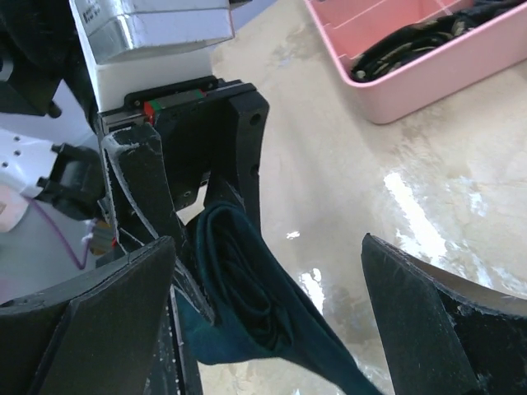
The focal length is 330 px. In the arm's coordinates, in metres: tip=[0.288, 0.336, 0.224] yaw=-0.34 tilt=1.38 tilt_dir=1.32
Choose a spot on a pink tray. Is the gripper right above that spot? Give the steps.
Pink tray: pixel (350, 25)
Where the gripper would land: (364, 309)
Gap right in the picture ~ 0.039 m, ignoring height (the point only appears left of the landing spot because of the viewpoint)
Gap up in the picture ~ 0.362 m
Picture right, in the arm's axes = (cos(yaw), sin(yaw)) = (cos(-0.34), sin(-0.34)) = (0.943, -0.333)
Picture up, in the arm's axes = (-sin(yaw), cos(yaw)) = (0.333, 0.943)
Move = gap right * picture right + gap up * picture up = 0.039 * (0.943, -0.333) + 0.362 * (0.333, 0.943) = (0.157, 0.328) m
New position = tip + move = (0.288, 0.336) + (0.157, 0.328) = (0.445, 0.664) m
Length of the move = sqrt(0.157**2 + 0.328**2) = 0.364 m
Lined up (within 0.02 m)? 0.364 >= 0.02, so no
